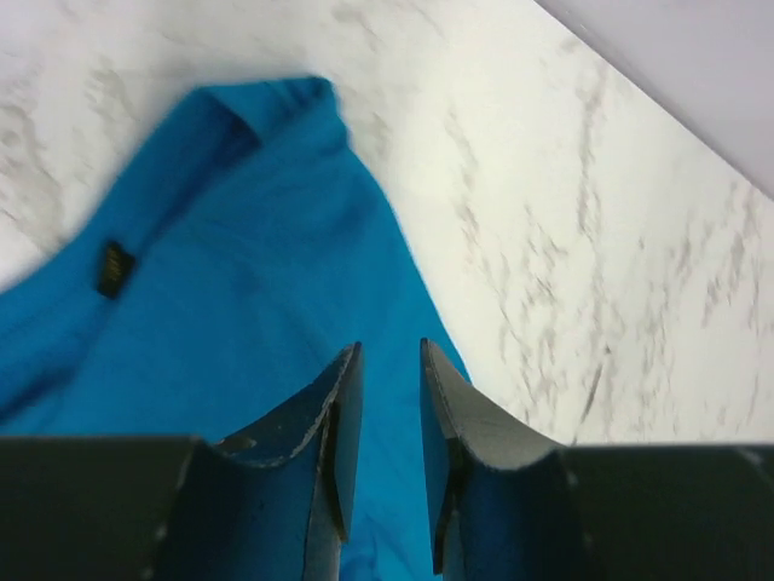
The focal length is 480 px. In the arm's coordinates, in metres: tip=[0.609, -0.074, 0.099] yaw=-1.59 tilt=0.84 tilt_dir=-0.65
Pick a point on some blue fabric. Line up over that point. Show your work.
Blue fabric: at (264, 239)
Going straight down, the gripper lands at: (300, 303)
Offset right in the picture ≈ -0.015 m
Offset up in the picture ≈ 0.030 m
Picture right, in the arm's axes = (cos(yaw), sin(yaw)) = (cos(-1.59), sin(-1.59)) = (-0.019, -1.000)
Picture up, in the arm's axes = (-sin(yaw), cos(yaw)) = (1.000, -0.019)
Move = offset right × picture right + offset up × picture up = -0.015 × (-0.019, -1.000) + 0.030 × (1.000, -0.019) = (0.030, 0.014) m
Target = tip + move = (0.609, -0.074) + (0.030, 0.014) = (0.639, -0.060) m
Distance to move = √(0.030² + 0.014²) = 0.033 m
Lined up already (within 0.02 m)? 0.033 ≥ 0.02, so no
